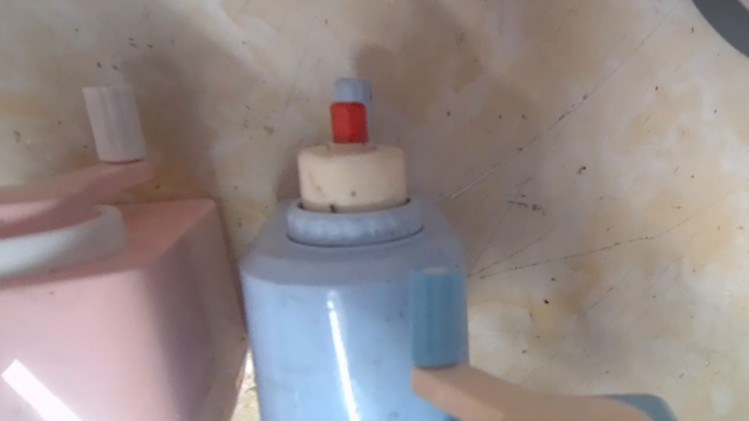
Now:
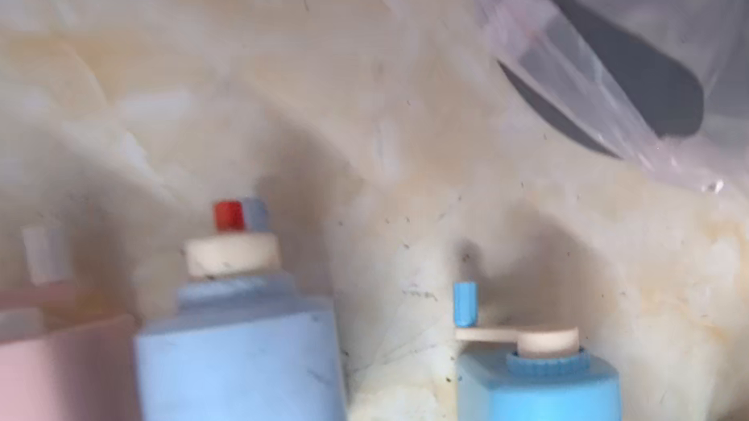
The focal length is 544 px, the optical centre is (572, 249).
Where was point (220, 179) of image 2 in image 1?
[311, 42]
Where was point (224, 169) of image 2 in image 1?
[316, 29]
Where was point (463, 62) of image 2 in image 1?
out of view
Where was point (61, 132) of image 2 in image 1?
out of view
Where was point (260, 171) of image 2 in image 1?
[359, 36]
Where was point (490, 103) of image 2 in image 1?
out of view
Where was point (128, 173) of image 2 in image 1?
[201, 22]
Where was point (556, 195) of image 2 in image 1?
[692, 105]
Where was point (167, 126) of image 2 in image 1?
out of view
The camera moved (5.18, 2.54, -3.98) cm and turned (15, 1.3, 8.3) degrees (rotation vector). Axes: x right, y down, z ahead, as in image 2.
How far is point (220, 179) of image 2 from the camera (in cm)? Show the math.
Same point in image 1: (311, 42)
Lens distortion: small, but non-square pixels can throw off triangulation
Estimated depth ≈ 23.0 cm
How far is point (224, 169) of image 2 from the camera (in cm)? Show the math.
Same point in image 1: (316, 29)
Lens distortion: small, but non-square pixels can throw off triangulation
Estimated depth ≈ 23.1 cm
